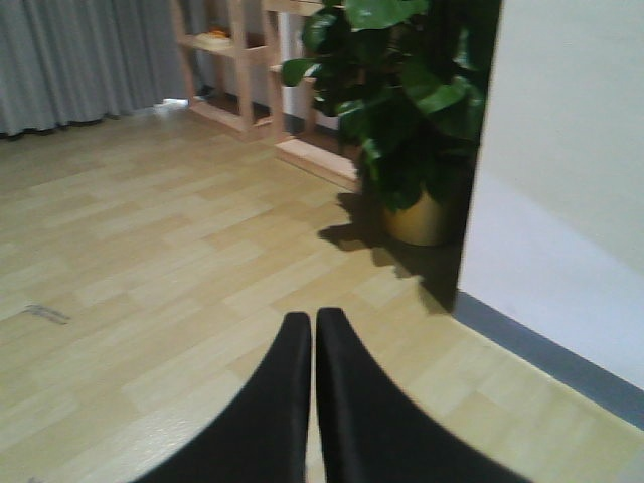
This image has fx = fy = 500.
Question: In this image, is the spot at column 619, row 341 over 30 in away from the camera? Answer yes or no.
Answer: yes

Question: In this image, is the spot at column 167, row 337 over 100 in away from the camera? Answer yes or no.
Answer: no

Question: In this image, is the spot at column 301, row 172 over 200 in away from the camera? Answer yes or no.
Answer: no

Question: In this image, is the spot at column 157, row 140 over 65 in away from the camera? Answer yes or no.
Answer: yes

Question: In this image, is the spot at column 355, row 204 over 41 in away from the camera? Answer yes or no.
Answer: yes

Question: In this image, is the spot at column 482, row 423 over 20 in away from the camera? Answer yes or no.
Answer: yes

